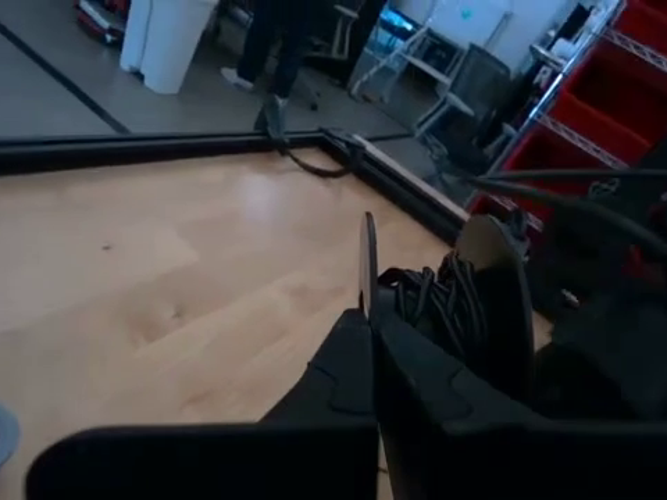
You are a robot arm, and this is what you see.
Question: delta depth the spot at (549,136) vs the spot at (209,157) (meters)? Roughly is fine.
Answer: 1.2 m, approximately.

Question: Compute the norm of the vector from the spot at (487,102) to the spot at (209,157). Give it in meters. Roughly is fine.
Answer: I get 3.0 m.

Question: Let me know the depth of the spot at (487,102). Give it in meters. Roughly is fine.
Answer: 3.1 m or so.

Question: Which one is farther, camera-wise: the spot at (445,164) or the spot at (638,60)?
Answer: It would be the spot at (445,164).

Question: How much distance lies between the spot at (638,60) and the spot at (56,252), point to point (meters)? Roughly is fine.
Answer: Roughly 1.8 m.

